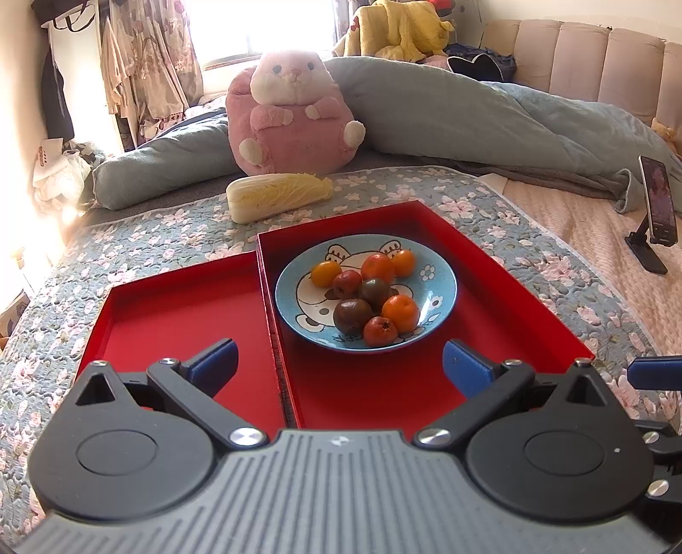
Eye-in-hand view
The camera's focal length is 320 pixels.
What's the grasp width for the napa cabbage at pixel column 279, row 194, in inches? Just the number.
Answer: 3
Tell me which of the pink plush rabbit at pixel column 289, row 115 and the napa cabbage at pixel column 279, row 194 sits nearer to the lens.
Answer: napa cabbage
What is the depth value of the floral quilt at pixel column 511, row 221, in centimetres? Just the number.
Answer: 49
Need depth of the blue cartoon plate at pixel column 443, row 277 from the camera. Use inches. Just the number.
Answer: 14
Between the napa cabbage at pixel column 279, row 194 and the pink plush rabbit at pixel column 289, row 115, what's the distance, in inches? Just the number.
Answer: 9
